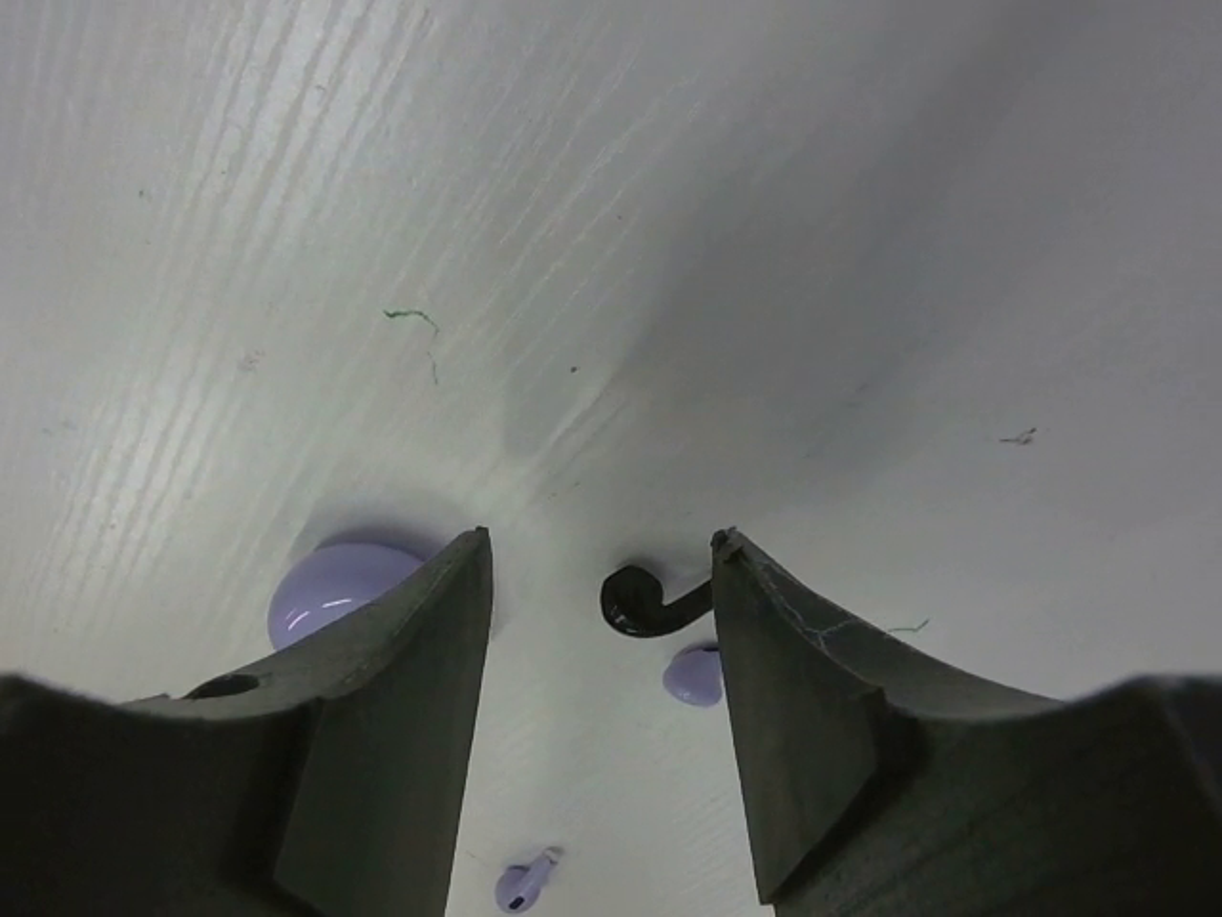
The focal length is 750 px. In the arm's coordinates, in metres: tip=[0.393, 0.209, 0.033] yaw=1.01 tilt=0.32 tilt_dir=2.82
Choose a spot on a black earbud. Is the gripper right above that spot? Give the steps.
Black earbud: at (631, 597)
Spot straight below the gripper: (609, 488)
Offset right in the picture ≈ 0.006 m
Offset up in the picture ≈ -0.026 m
Picture right, in the arm's axes = (cos(yaw), sin(yaw)) = (cos(1.01), sin(1.01)) = (0.532, 0.847)
Picture up, in the arm's axes = (-sin(yaw), cos(yaw)) = (-0.847, 0.532)
Move = offset right × picture right + offset up × picture up = 0.006 × (0.532, 0.847) + (-0.026) × (-0.847, 0.532) = (0.025, -0.009) m
New position = tip + move = (0.393, 0.209) + (0.025, -0.009) = (0.418, 0.200) m
Distance to move = √(0.025² + (-0.009)²) = 0.027 m
Lined up (within 0.02 m)? 0.027 ≥ 0.02, so no
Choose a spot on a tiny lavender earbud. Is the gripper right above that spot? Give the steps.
Tiny lavender earbud: at (694, 673)
Spot straight below the gripper: (609, 488)
Offset right in the picture ≈ 0.022 m
Offset up in the picture ≈ -0.054 m
Picture right, in the arm's axes = (cos(yaw), sin(yaw)) = (cos(1.01), sin(1.01)) = (0.532, 0.847)
Picture up, in the arm's axes = (-sin(yaw), cos(yaw)) = (-0.847, 0.532)
Move = offset right × picture right + offset up × picture up = 0.022 × (0.532, 0.847) + (-0.054) × (-0.847, 0.532) = (0.057, -0.010) m
New position = tip + move = (0.393, 0.209) + (0.057, -0.010) = (0.450, 0.199) m
Distance to move = √(0.057² + (-0.010)²) = 0.058 m
Lined up (within 0.02 m)? 0.058 ≥ 0.02, so no
